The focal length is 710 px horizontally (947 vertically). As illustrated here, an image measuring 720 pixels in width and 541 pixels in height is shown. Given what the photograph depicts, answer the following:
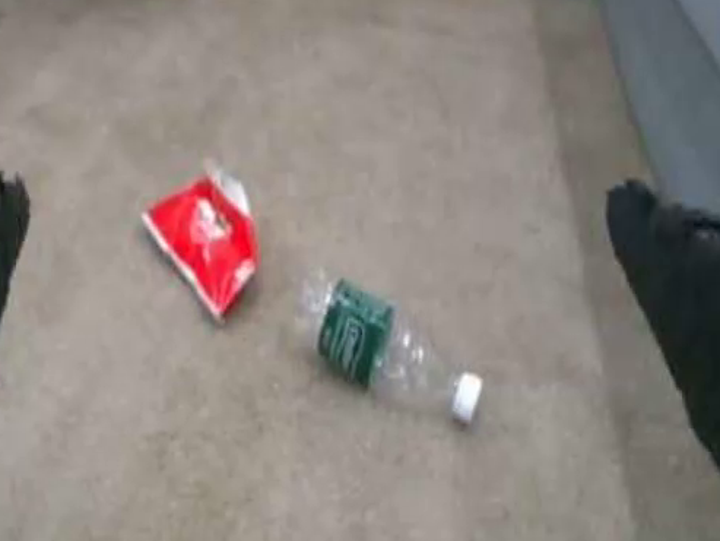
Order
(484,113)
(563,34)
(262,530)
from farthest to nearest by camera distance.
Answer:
(563,34) > (484,113) > (262,530)

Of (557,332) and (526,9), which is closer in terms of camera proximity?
(557,332)

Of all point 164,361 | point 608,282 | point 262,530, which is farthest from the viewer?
point 608,282

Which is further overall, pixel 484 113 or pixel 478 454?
pixel 484 113

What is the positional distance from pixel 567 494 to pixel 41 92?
0.813 meters

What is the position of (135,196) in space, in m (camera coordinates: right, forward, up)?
(-0.277, 0.850, 0.068)

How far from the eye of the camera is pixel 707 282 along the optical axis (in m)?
0.106

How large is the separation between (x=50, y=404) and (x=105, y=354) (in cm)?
6.7

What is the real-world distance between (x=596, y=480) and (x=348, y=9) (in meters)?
0.885

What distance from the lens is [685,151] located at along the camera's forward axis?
0.900 meters

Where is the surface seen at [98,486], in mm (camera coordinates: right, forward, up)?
(-214, 570, -133)

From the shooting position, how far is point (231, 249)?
731mm

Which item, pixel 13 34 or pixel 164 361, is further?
pixel 13 34

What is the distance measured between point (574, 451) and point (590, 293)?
0.655ft

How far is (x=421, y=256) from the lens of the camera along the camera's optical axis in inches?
32.95

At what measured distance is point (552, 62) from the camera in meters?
1.255

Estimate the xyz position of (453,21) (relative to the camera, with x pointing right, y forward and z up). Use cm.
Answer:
(17.0, 134.0, 34.8)

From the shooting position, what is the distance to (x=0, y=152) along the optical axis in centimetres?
88.1

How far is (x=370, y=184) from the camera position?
3.040ft

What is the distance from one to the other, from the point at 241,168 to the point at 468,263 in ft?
0.990

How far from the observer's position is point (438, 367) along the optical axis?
2.235 feet

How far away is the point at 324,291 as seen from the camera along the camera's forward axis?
0.772 meters

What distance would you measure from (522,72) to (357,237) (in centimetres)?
50.6
